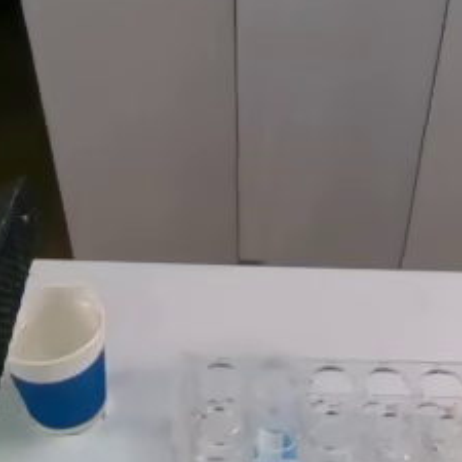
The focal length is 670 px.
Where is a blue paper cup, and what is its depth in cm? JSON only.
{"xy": [56, 354], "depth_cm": 47.7}
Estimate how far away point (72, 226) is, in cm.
136.6
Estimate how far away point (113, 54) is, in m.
1.21
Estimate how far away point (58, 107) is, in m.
1.21
